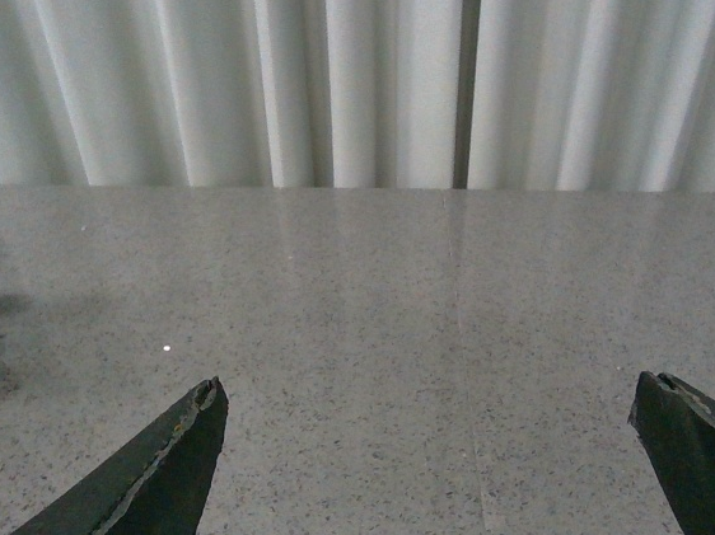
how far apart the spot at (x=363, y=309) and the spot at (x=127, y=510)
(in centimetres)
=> 34.5 centimetres
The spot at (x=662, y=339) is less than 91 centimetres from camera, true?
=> yep
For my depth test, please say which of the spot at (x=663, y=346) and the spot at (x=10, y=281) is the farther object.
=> the spot at (x=10, y=281)
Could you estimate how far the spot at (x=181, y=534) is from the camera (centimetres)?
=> 8.2 centimetres
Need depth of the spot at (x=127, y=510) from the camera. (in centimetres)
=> 6.7 centimetres
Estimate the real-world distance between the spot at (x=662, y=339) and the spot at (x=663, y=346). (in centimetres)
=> 0.8 centimetres
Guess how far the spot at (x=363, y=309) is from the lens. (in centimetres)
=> 41.0 centimetres
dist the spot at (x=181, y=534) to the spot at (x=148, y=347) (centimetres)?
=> 31.7 centimetres
